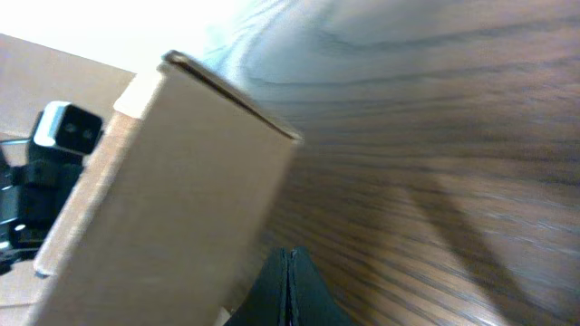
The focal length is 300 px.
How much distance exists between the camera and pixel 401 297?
4.55 inches

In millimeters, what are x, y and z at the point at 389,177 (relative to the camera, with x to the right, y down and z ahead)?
(45, 7, 130)

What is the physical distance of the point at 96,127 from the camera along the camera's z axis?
0.294 metres

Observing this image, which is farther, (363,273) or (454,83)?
(363,273)

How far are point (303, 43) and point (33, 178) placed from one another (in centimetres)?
23.9

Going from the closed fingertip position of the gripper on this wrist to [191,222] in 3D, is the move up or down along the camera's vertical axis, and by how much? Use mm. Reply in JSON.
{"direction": "up", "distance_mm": 20}

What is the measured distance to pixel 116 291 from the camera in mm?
65

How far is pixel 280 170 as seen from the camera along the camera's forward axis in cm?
8.4

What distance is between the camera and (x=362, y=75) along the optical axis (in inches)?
6.03

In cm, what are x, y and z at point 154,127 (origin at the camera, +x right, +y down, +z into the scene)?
(-2.9, -0.7, 6.3)

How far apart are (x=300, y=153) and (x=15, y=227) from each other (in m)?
0.234

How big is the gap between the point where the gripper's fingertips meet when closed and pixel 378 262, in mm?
52

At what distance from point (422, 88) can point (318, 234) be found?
0.295 feet

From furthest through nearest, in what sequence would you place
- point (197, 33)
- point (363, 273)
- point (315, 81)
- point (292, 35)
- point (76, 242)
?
1. point (197, 33)
2. point (292, 35)
3. point (315, 81)
4. point (363, 273)
5. point (76, 242)

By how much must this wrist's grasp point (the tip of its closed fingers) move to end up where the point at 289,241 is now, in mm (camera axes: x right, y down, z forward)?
(2, 14, 87)

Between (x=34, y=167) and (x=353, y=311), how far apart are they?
0.886 feet

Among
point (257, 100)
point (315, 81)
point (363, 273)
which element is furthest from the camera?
point (257, 100)

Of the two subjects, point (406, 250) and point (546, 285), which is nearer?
point (546, 285)

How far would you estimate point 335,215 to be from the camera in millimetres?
153

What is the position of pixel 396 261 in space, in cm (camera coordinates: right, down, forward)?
(4.5, 4.1, 12.0)

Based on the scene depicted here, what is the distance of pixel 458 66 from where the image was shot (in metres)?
0.112

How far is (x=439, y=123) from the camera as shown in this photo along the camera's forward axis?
0.375 ft

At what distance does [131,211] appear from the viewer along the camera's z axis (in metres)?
0.064

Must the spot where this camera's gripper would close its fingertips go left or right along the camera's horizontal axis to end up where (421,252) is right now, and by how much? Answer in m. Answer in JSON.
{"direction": "right", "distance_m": 0.052}

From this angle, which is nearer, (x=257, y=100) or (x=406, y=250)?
(x=406, y=250)
